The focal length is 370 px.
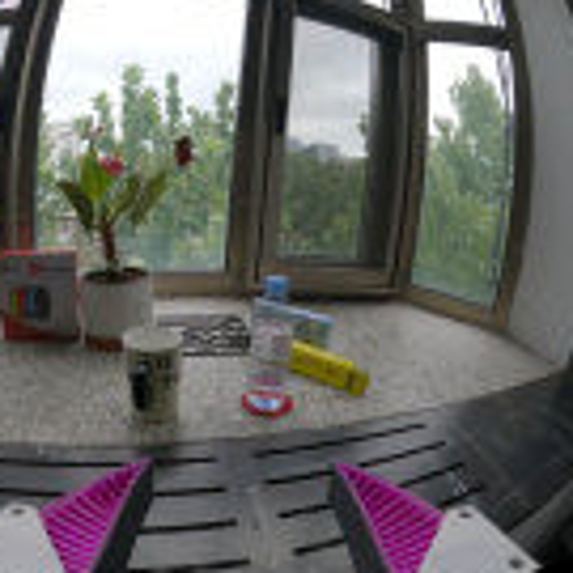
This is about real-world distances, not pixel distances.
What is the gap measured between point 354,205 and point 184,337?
0.778 m

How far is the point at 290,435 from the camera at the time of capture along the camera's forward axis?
539 millimetres

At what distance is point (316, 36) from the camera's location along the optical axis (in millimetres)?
1075

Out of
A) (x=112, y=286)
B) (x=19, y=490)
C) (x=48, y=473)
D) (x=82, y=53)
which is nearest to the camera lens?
(x=19, y=490)

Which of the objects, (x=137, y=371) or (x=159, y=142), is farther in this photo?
(x=159, y=142)

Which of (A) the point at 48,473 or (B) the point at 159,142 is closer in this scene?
(A) the point at 48,473

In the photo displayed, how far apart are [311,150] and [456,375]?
0.824 meters

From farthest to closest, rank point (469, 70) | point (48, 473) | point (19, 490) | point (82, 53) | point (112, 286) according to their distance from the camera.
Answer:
point (469, 70) > point (82, 53) > point (112, 286) > point (48, 473) > point (19, 490)

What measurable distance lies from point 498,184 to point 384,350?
0.773 m

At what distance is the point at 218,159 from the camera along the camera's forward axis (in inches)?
43.83

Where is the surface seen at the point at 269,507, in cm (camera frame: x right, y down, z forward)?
(-1.4, 26.3, 39.1)

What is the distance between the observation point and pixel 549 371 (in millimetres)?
892

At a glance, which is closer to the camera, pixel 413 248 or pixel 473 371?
pixel 473 371

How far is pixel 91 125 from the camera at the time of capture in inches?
36.82

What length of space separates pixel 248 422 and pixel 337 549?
265 millimetres

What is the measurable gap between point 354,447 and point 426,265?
1.041 metres

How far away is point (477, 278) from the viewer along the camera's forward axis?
4.115 ft

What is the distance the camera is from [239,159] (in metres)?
1.114

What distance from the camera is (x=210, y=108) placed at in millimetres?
1057

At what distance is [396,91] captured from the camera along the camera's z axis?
1187 millimetres

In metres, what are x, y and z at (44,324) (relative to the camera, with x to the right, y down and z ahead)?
(-0.555, 0.077, 0.724)

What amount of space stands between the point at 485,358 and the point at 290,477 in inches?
29.74

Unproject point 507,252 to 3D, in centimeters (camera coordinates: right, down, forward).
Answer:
(78.7, -13.9, 114.3)
